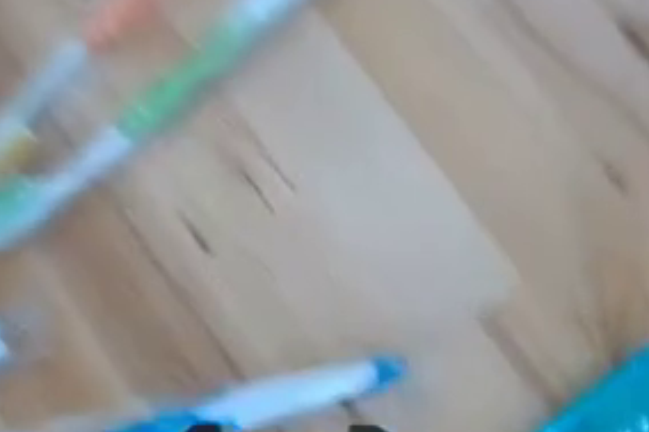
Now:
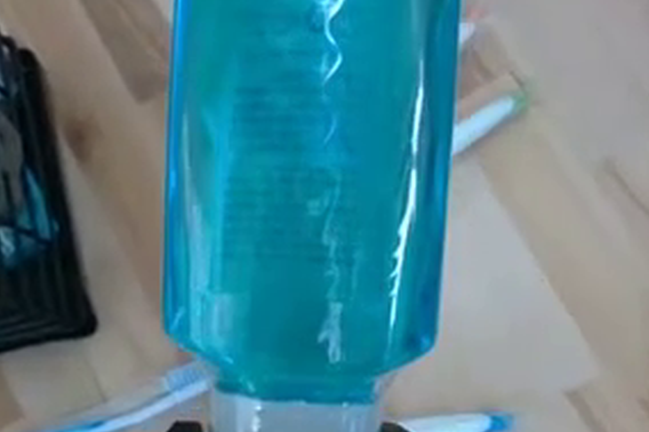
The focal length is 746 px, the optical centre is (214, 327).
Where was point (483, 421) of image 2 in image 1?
[366, 371]
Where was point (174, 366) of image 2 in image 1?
out of view
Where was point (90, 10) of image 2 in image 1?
out of view
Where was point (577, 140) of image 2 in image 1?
out of view
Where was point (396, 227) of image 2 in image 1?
out of view
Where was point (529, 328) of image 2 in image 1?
[416, 232]
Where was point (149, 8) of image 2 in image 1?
out of view
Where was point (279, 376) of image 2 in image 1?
moved
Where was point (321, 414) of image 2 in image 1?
moved
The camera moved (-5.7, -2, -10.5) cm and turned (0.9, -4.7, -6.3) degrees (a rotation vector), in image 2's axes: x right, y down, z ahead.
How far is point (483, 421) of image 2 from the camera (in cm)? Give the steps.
Same point in image 1: (366, 371)
Lens distortion: small
With the camera's turn undone = (366, 371) rotated by (-0.9, 4.7, 6.3) degrees = (424, 404)
Disparity in x = 424 - 483 = -59 px
Pixels from centre = 424 - 214 = 210 px
Depth = (focal length * move right - pixels from centre * move ahead) / disparity = (746 * (-5.7) - 210 * (-10.5)) / (-59) = (-4252.2 - (-2205)) / (-59) = -2047.2 / (-59) = 34.7 cm
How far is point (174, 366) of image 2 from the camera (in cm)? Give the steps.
Same point in image 1: out of view, so can't triangulate
Estimated depth ≈ 37.9 cm
